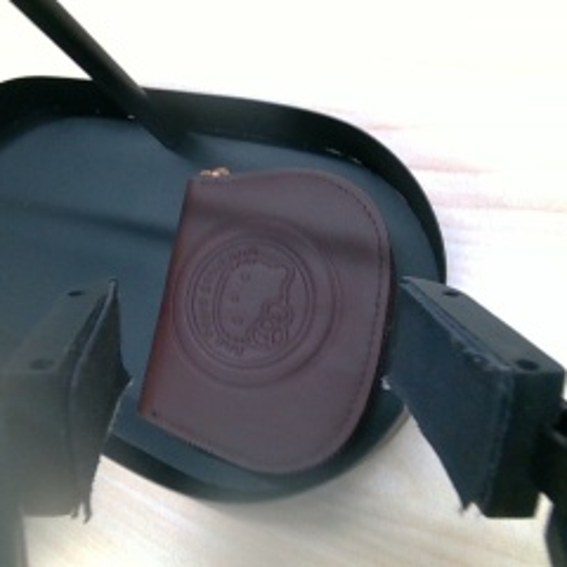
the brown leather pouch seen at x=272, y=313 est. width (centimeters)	8.1
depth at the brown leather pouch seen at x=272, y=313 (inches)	7.1
